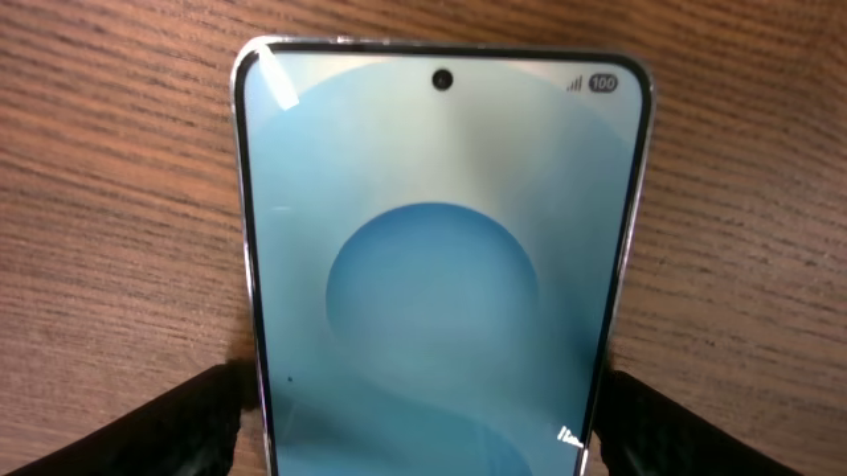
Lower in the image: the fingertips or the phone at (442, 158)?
The fingertips
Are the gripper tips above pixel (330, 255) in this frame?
No
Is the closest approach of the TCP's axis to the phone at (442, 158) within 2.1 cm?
No
